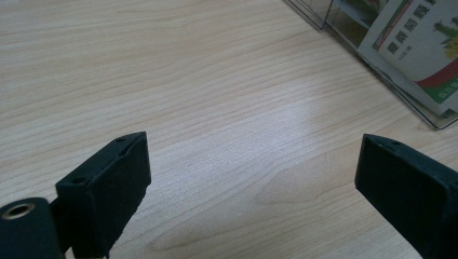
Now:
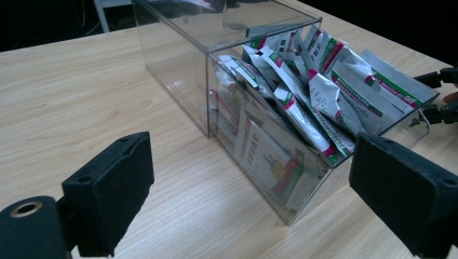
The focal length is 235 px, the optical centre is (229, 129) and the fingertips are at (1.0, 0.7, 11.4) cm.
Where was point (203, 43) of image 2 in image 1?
out of view
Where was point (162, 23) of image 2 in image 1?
out of view
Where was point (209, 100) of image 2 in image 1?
out of view
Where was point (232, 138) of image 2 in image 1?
[365, 23]
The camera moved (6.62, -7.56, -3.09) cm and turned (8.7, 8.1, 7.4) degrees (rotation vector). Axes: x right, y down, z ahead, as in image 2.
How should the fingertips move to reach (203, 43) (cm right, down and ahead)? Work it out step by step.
In image 1: out of view, so can't triangulate
Estimated depth ~ 21.0 cm
Right of the camera = (x - centre x) * depth / focal length = (203 - 229) * 21.0 / 235 = -2.3 cm
Down from the camera = (y - centre y) * depth / focal length = (43 - 129) * 21.0 / 235 = -7.7 cm
From the fingertips = (right, down, depth) - fingertips = (-2.3, -7.7, 21.0) - (1.0, 0.7, 11.4) = (-3.3, -8.4, 9.6) cm
Between the fingers? no
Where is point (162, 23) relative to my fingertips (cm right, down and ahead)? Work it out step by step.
In image 1: out of view, so can't triangulate
Estimated depth ~ 24.9 cm
Right of the camera ~ -7.1 cm
Down from the camera ~ -11.4 cm
From the fingertips = (right, down, depth) - fingertips = (-7.1, -11.4, 24.9) - (1.0, 0.7, 11.4) = (-8.1, -12.1, 13.5) cm
Between the fingers? no
